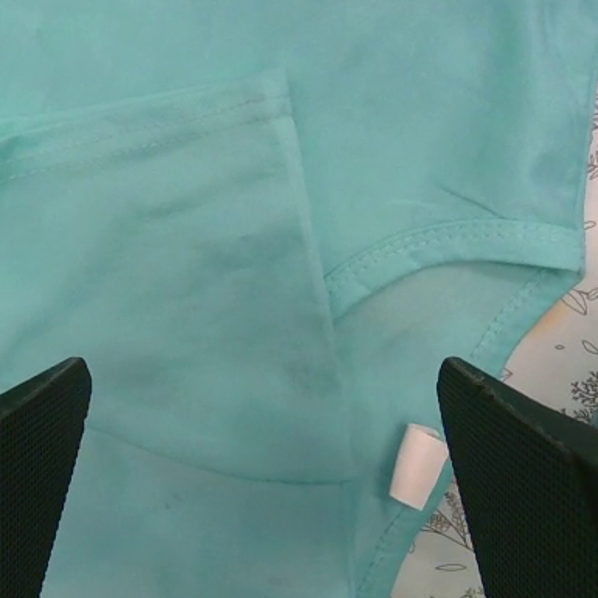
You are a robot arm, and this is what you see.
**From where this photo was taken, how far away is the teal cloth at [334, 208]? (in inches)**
8.5 inches.

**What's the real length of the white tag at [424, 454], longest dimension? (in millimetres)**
27 millimetres.

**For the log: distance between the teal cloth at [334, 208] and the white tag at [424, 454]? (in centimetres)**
9.2 centimetres.

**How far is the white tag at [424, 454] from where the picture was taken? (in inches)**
8.4 inches.

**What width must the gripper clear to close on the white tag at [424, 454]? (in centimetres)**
1.5 centimetres.

